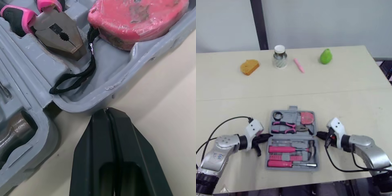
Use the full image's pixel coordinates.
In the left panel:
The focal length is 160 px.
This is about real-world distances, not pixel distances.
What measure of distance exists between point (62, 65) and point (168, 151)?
8.0cm

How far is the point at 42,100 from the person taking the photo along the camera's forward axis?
0.09m

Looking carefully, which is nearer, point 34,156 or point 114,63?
point 34,156

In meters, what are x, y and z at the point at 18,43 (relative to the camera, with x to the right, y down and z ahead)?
(-0.062, -0.043, 0.123)

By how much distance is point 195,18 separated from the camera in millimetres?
96

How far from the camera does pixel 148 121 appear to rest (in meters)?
0.10

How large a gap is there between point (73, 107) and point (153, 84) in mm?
53

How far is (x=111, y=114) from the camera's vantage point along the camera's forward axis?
0.08 m

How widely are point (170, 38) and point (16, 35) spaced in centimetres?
11.5

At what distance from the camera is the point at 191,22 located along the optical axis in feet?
0.32

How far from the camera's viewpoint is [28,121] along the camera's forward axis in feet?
0.30

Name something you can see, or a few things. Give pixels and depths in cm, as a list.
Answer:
- hinge [106, 111]: 8.9 cm

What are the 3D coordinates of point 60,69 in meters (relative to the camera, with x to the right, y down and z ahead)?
(-0.024, -0.018, 0.102)

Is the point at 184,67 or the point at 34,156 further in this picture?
the point at 184,67

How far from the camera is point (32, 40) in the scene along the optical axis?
12.2 centimetres

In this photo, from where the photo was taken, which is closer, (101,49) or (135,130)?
(135,130)

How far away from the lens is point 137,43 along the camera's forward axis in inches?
3.82

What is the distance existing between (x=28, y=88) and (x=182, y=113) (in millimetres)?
92
